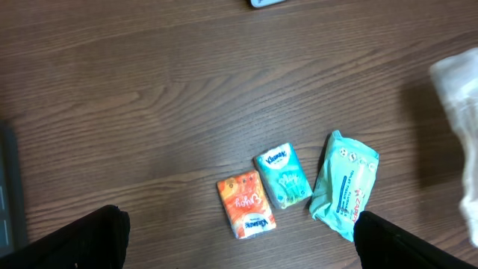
Query: Tell me the sideways distance I'd have to cover to line up with the teal wipes pack at (346, 178).
A. 137 mm right
B. 137 mm left
Result: A.
Query: How far forward is the teal tissue pack at (278, 164), measured from the fingertips along where the gripper points?
A. 45 mm
B. 185 mm
C. 72 mm
D. 115 mm
Result: B.
Query: Give the along-axis distance from the fingertip plane to the teal wipes pack at (346, 178).
A. 303 mm
B. 187 mm
C. 797 mm
D. 491 mm
Result: B.
Query: How far is the orange tissue pack at (241, 190) from me, looking through this camera?
A. 157 mm
B. 293 mm
Result: B.
Query: can u tell if the teal tissue pack at (278, 164) is left or right of gripper
A. left
B. right
Result: B.
